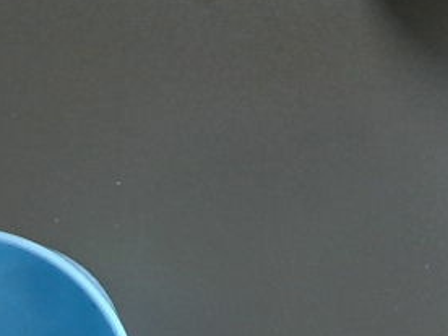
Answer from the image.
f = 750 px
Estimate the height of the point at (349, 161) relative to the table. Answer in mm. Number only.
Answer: 0
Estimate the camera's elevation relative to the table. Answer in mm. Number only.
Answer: 244
